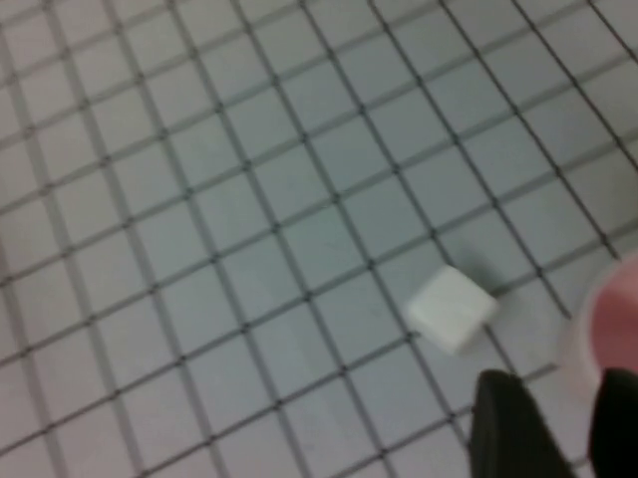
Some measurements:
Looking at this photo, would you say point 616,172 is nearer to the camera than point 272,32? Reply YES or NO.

YES

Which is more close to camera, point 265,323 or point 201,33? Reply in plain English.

Of point 265,323 and point 201,33, the shallower in depth is point 265,323.

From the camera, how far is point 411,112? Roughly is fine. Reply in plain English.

The estimated depth of point 411,112 from the camera is 381 mm.

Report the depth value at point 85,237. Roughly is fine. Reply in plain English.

In this image, the depth of point 85,237 is roughly 376 mm.

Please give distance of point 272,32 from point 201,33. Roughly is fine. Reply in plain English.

The vector from point 272,32 to point 201,33 has a length of 49 mm.

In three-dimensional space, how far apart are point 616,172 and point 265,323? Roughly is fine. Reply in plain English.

From point 616,172 to point 265,323 it is 222 mm.

